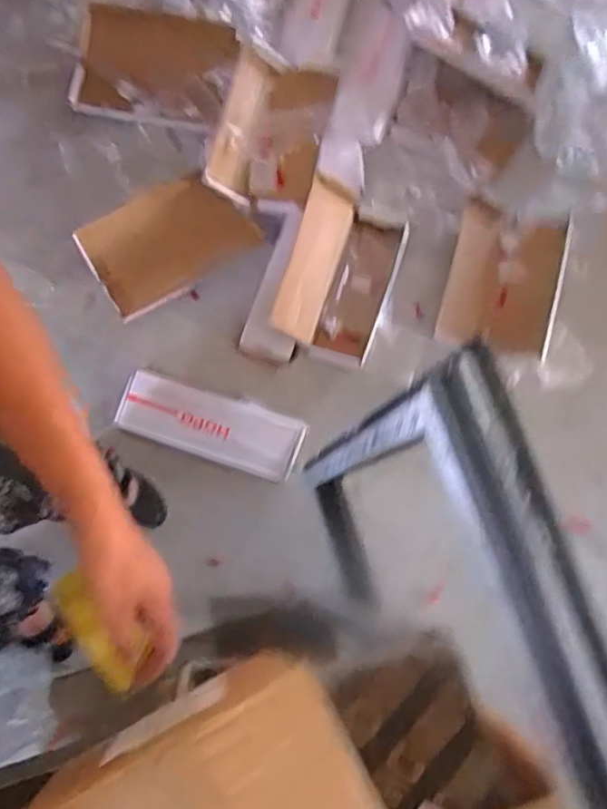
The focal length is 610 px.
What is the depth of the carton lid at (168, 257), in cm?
146.6
